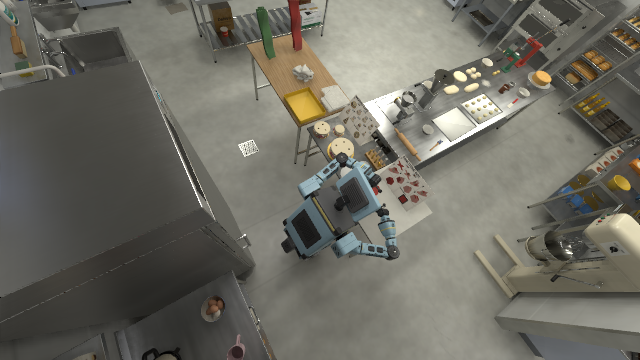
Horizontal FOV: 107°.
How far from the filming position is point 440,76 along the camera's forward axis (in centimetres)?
230.6

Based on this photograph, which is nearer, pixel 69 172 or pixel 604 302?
pixel 69 172

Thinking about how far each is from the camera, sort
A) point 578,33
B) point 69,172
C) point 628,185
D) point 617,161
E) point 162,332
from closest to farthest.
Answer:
point 69,172 < point 162,332 < point 628,185 < point 617,161 < point 578,33

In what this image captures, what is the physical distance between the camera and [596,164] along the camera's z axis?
3555 mm

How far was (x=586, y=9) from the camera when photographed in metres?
3.531

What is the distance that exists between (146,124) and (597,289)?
348.6 cm

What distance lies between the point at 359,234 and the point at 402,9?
4929 millimetres

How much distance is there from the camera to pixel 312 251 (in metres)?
1.758

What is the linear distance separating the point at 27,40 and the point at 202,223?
6.729ft

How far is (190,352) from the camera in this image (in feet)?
4.868

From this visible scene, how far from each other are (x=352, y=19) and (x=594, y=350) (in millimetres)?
5518

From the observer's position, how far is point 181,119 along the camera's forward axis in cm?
317.4

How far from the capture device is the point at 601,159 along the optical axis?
363.0 centimetres

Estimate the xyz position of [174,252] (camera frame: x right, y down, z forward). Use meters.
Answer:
(-0.593, 0.296, 0.981)

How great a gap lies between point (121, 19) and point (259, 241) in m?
4.138

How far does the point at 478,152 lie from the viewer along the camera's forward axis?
3.721 m

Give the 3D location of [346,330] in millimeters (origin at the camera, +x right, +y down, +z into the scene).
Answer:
(270, 1532, 2450)

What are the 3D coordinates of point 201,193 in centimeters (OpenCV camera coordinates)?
(-43.8, 5.0, 89.0)

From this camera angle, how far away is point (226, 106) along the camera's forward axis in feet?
11.049

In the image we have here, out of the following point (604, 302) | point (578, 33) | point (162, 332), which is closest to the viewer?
point (162, 332)

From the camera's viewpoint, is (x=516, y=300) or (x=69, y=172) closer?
(x=69, y=172)

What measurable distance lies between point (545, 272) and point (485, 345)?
0.996 metres

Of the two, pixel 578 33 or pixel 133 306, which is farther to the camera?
pixel 578 33
